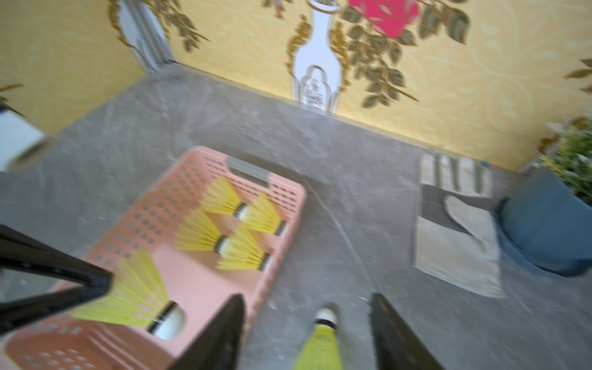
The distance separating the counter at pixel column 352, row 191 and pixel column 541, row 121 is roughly 35.6 centimeters.
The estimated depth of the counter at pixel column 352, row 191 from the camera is 41.1 centimeters.
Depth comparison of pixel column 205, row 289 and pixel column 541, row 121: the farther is pixel column 541, row 121.
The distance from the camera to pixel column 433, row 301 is 30.8 centimeters.
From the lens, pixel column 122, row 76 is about 60.9 centimeters away.
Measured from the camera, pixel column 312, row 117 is 53.2 centimeters away.
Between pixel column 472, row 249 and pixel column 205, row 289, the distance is 43.1 centimeters.
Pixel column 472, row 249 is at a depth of 34.7 centimeters.
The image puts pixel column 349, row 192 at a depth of 41.1 centimeters.
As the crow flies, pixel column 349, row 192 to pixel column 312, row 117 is 22.5 centimeters.
